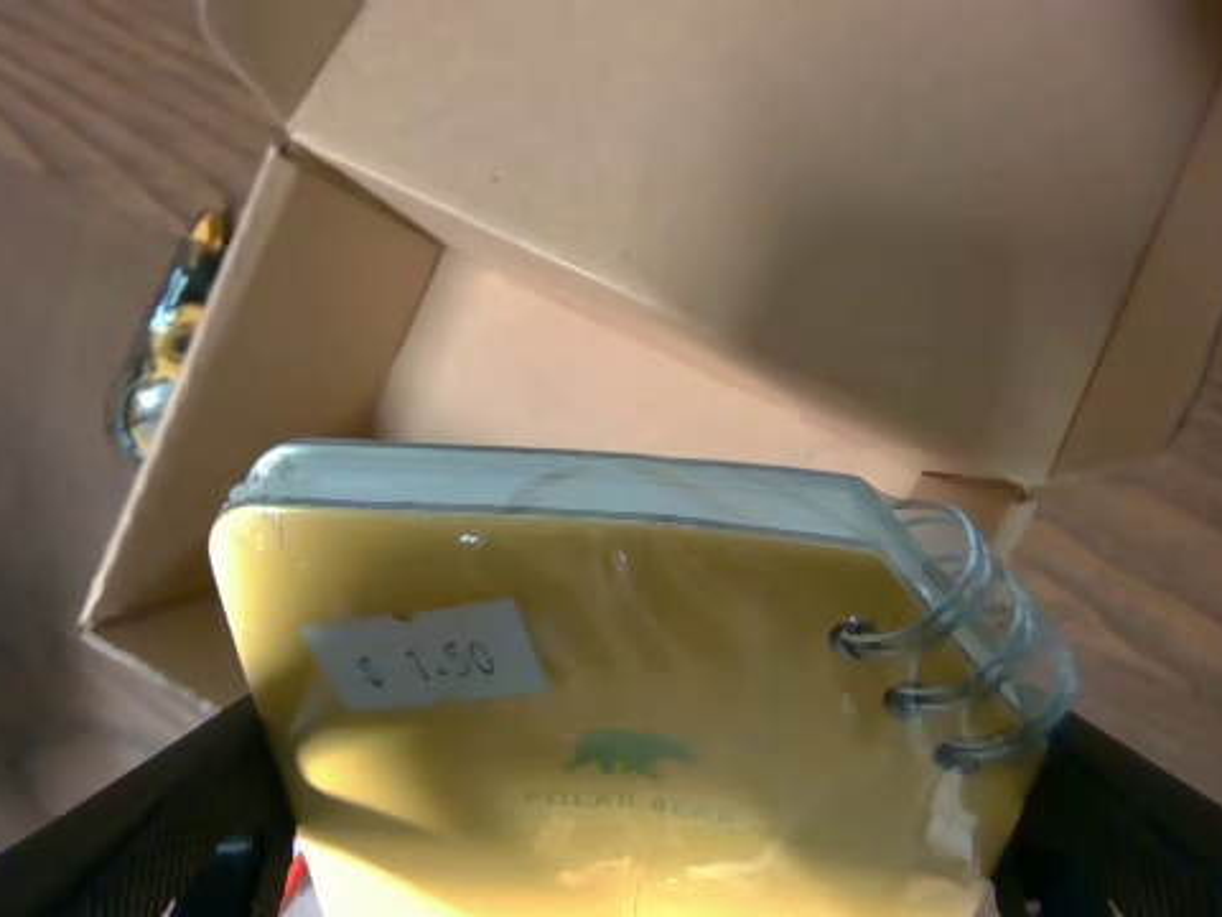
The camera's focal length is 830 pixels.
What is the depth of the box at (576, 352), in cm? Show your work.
True span ≈ 22.7 cm
Edge pixels: (192, 352), (1207, 352)
Span in the image = 1207 − 192 = 1015 px
Distance from the camera = focal length × true span ÷ span in the image = 830 × 22.7 ÷ 1015 = 18.6 cm
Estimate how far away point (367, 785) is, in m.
0.087
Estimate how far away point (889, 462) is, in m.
0.263
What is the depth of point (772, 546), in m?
0.069
